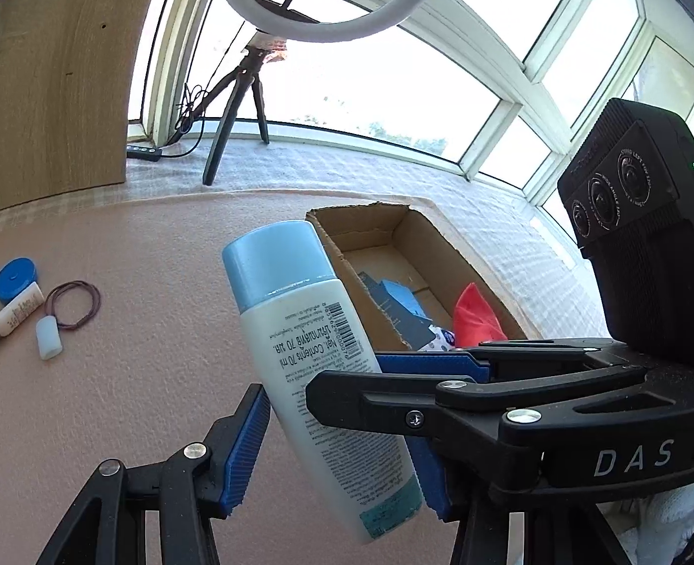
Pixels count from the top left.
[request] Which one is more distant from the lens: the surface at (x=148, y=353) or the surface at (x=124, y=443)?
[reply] the surface at (x=148, y=353)
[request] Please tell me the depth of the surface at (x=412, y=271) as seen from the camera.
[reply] 15.2 inches
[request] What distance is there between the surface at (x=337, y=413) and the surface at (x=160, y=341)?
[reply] 7.2 inches
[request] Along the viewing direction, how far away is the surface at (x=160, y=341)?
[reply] 8.0 inches
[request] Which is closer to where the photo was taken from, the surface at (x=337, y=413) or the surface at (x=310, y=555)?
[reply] the surface at (x=337, y=413)
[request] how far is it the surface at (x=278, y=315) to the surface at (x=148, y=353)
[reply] 6.4 inches
